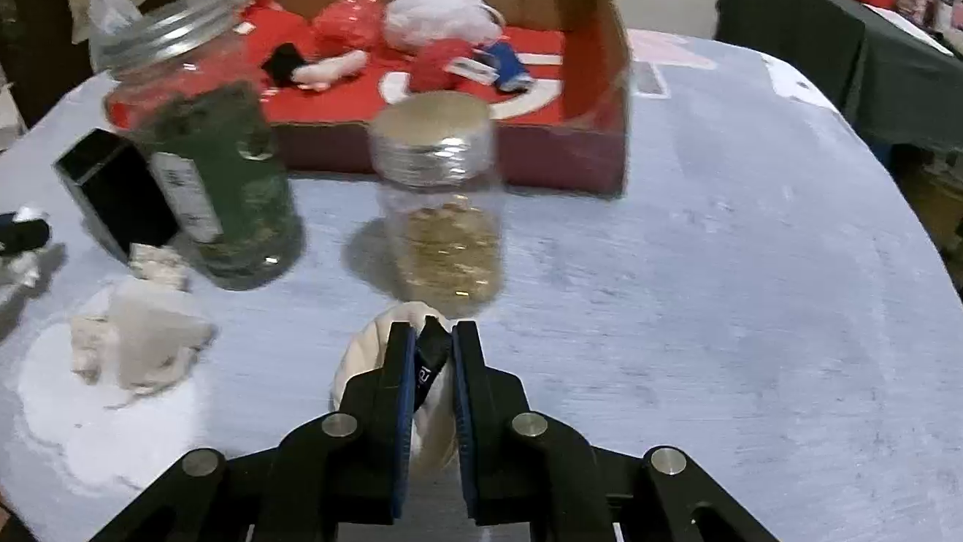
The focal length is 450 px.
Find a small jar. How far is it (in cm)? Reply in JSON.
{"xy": [434, 145], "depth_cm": 13.1}
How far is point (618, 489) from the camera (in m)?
0.061
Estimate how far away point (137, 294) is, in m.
0.164
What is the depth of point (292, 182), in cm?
25.7
